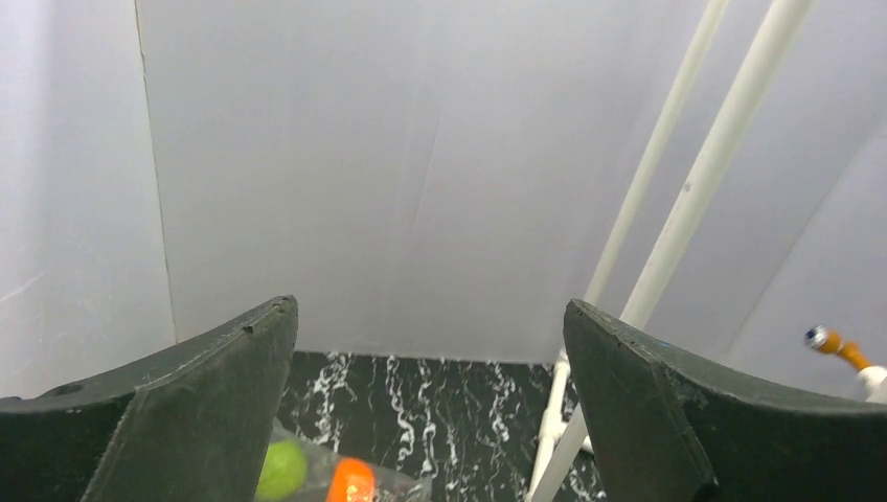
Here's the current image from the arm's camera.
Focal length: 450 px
Q: Would the gripper still be short of the white pole @ (777, 36) after advancing 5 in in the direction it points?
A: Yes.
Q: Compute the lateral displacement of the white pole @ (777, 36) from the center of the fingertips. Answer in a sentence.
A: I'd say 9.4 in to the right.
